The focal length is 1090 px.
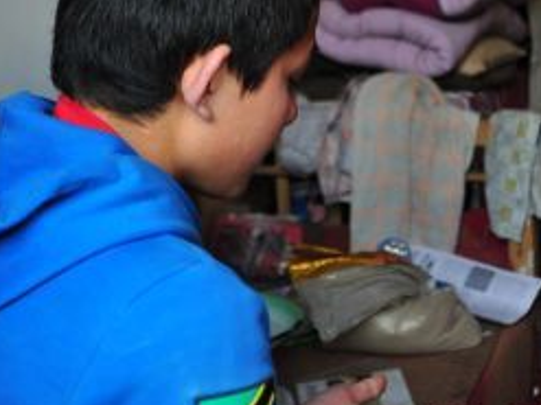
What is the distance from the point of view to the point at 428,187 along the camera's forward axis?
2.36 metres

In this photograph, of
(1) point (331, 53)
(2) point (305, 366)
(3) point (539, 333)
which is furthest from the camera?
(1) point (331, 53)

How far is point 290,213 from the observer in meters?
2.66

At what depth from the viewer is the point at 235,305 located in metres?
0.79

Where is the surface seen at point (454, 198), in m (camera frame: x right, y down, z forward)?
(0.40, -0.01, 2.33)

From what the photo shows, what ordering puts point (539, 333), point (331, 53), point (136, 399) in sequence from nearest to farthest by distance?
1. point (136, 399)
2. point (539, 333)
3. point (331, 53)

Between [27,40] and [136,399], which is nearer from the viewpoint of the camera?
[136,399]

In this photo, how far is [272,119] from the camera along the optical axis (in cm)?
94

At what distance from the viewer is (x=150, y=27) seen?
86 centimetres

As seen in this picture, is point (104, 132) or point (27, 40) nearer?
point (104, 132)

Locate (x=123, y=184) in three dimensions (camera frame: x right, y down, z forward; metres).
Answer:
(-0.11, -0.01, 0.83)

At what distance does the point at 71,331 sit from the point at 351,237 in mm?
1626

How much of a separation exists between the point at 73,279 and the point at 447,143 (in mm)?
1629

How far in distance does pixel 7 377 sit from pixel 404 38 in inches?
76.1

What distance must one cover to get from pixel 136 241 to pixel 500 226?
1.56 meters

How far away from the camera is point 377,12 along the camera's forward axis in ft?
8.60

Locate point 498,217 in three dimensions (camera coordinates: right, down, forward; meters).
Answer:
(0.48, 0.03, 2.26)

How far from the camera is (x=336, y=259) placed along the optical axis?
2.01 m

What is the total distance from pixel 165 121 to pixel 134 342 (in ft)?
0.72

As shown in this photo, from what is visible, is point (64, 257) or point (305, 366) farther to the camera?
point (305, 366)

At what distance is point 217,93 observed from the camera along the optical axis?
0.90m

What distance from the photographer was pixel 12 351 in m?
0.81

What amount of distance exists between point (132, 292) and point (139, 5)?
23 centimetres
